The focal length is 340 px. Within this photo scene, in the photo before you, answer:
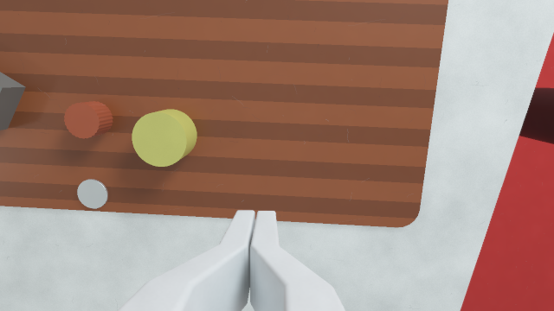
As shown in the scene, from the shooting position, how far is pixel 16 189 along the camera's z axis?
28.1 centimetres

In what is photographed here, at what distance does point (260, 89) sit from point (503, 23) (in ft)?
0.581

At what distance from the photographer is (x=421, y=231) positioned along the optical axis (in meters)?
0.275

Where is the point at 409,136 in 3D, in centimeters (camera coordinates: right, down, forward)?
(10.0, -1.5, 25.7)

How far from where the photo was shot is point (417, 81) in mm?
248

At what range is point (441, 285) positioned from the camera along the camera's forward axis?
28.4cm

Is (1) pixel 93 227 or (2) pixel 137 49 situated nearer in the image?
(2) pixel 137 49

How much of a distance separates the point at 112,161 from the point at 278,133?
0.134 m

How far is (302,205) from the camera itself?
273mm

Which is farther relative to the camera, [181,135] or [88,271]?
[88,271]

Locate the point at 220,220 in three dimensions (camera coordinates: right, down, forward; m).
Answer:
(-0.047, 0.054, 0.281)

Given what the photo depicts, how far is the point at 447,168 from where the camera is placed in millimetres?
263

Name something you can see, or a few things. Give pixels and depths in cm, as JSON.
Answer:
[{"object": "coin", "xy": [93, 193], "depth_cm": 27.6}, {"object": "cap", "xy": [88, 119], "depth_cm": 24.6}, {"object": "cylinder", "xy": [164, 136], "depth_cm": 23.8}]

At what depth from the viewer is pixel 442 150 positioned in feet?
0.853

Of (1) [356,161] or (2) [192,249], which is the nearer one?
(1) [356,161]

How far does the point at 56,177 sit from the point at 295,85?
0.206m

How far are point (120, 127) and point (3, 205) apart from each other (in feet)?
0.410

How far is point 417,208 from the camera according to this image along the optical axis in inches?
10.58
